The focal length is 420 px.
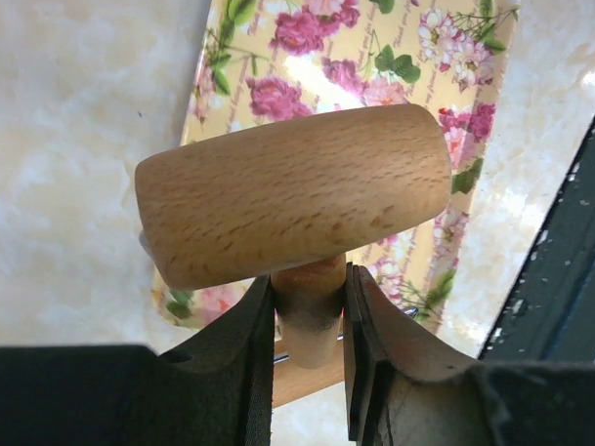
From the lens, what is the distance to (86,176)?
263 mm

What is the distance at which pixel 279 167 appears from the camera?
7.6 cm

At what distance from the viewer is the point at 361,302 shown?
0.110m

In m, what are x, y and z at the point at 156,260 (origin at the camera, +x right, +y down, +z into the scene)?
(-0.025, 0.007, 0.077)

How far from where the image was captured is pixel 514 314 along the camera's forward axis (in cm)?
35.5

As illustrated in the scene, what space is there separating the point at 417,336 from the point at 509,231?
302 millimetres

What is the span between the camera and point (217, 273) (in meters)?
0.080

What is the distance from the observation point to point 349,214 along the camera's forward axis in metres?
0.079

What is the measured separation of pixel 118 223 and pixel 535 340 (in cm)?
35.2

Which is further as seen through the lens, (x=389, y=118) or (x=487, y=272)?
(x=487, y=272)

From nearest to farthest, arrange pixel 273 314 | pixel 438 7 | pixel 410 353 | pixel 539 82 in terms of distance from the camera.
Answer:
pixel 410 353 < pixel 273 314 < pixel 438 7 < pixel 539 82

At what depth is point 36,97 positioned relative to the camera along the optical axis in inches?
9.90

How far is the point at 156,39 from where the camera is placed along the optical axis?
26.2 centimetres

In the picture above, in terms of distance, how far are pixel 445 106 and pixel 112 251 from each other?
0.256 metres

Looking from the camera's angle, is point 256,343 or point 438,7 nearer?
point 256,343

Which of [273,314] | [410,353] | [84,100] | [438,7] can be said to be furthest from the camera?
[438,7]

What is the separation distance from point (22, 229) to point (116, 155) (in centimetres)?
7.0

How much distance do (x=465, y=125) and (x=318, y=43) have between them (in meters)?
0.130

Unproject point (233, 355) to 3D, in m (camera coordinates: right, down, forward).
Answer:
(-0.011, 0.023, 0.074)

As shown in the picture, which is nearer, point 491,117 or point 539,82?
point 491,117

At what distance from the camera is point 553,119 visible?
0.344 m

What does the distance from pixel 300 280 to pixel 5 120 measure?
0.231 m

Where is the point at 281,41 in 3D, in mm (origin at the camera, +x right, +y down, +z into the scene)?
(-10, -120, 278)
